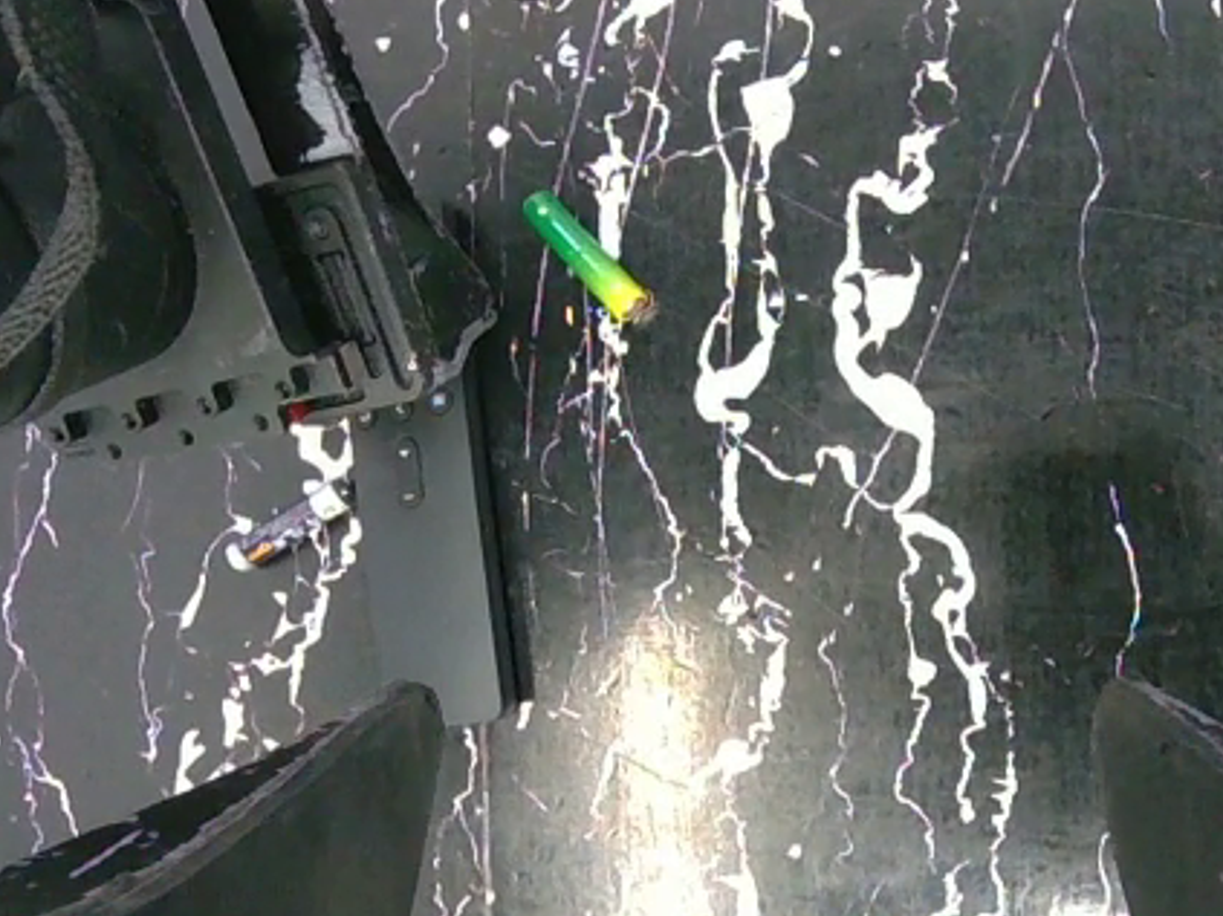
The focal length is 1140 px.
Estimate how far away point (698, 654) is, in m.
0.312
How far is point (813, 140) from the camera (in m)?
0.302
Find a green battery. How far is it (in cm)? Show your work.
Location: (614, 287)
Edge pixels: (529, 199), (645, 319)
Apparent span = √((645 - 529)² + (319 - 199)²) = 167 px
Physical span ≈ 4.7 cm
Depth = focal length × physical span / apparent span = 1140 × 4.7 / 167 = 32.1 cm
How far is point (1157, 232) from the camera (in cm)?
28.1
